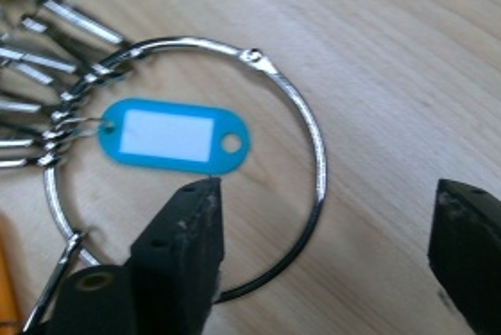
[request] I'd like to know the width of the blue tag at pixel column 167, row 135.
[reply] I'd say 22 mm.
[request] What's the distance from my viewpoint to the blue tag at pixel column 167, row 135?
[reply] Its depth is about 127 mm.
[request] Tell me the actual length of the blue tag at pixel column 167, row 135.
[reply] I'd guess 47 mm.
